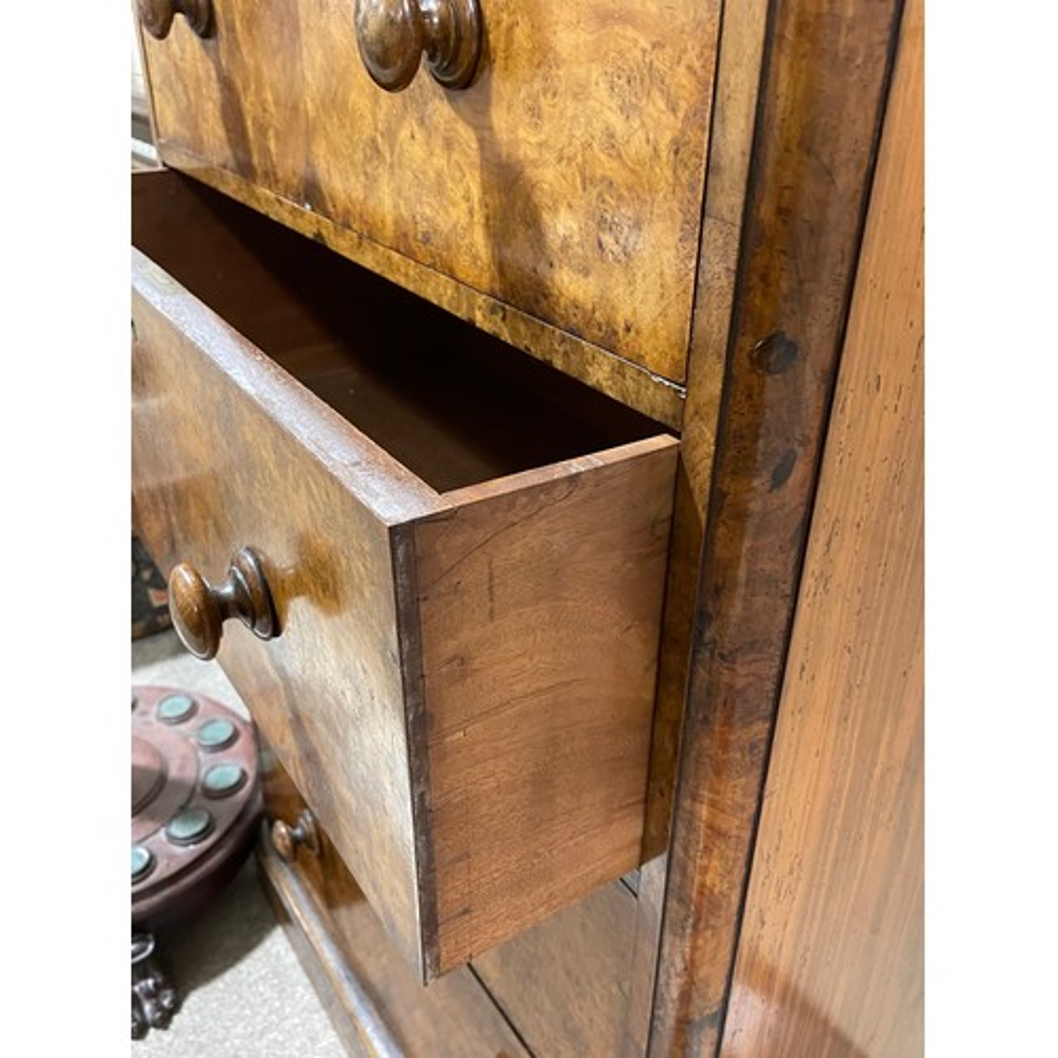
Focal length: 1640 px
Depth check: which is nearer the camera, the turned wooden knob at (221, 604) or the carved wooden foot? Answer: the turned wooden knob
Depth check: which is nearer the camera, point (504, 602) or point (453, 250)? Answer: point (504, 602)
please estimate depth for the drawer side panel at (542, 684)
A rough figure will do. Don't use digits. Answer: seventy-one centimetres
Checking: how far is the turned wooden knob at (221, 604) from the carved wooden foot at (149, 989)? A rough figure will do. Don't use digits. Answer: seventy-four centimetres
